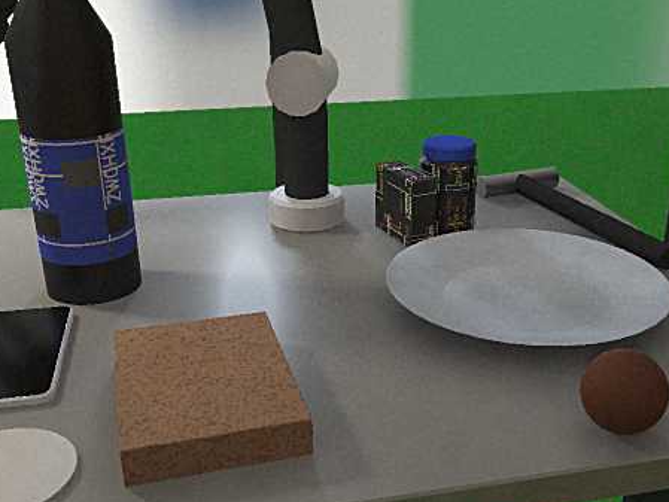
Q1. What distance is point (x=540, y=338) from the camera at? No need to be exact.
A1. 67 centimeters

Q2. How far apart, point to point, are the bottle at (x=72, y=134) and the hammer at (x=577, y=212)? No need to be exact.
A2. 55 centimeters

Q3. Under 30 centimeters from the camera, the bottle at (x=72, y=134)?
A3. nope

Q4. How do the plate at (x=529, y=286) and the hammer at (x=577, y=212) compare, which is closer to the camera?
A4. the plate

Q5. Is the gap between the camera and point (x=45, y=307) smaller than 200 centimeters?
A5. yep

